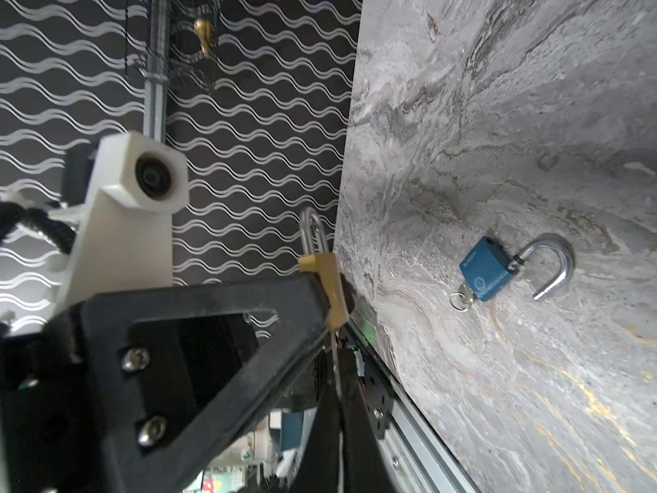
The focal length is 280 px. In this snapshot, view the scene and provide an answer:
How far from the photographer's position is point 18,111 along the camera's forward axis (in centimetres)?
50.9

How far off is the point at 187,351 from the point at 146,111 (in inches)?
23.34

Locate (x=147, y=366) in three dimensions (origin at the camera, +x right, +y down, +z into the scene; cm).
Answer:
(-5.8, 3.6, 9.3)

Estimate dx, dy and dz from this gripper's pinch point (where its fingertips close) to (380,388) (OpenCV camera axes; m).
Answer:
(0.066, 0.128, 0.272)

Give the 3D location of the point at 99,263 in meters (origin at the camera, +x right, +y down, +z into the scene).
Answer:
(-0.099, 0.007, 0.125)

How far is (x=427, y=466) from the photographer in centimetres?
28.4

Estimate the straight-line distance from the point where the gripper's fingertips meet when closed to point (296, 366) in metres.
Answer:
0.018

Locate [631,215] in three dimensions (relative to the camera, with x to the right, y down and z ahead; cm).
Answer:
(16.4, -1.5, 14.1)

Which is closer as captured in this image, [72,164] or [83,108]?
[72,164]

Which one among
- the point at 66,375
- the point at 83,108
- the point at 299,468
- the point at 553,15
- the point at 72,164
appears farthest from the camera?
the point at 83,108

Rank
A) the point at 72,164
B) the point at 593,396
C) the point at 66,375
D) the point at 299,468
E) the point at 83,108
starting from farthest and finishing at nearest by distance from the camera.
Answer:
the point at 83,108
the point at 593,396
the point at 72,164
the point at 66,375
the point at 299,468

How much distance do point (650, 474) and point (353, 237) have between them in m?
0.432

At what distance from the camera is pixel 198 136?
595 millimetres

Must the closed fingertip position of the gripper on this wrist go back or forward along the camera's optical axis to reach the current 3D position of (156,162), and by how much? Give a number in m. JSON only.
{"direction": "forward", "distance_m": 0.042}

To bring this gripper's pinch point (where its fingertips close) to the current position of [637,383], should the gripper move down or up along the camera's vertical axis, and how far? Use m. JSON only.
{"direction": "down", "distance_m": 0.018}

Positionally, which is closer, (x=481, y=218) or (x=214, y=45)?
(x=481, y=218)

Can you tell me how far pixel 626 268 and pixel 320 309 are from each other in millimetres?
174

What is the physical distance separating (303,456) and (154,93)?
2.170ft

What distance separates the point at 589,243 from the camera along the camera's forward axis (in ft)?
0.520

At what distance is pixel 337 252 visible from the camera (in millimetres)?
620

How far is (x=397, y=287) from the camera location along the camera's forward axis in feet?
1.194

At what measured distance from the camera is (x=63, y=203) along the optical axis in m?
0.134

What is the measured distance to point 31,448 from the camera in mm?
81

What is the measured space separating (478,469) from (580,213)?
20.4 centimetres

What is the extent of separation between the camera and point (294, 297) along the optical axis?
0.283 feet

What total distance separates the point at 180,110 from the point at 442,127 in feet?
1.747

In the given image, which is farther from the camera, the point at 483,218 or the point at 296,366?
the point at 483,218
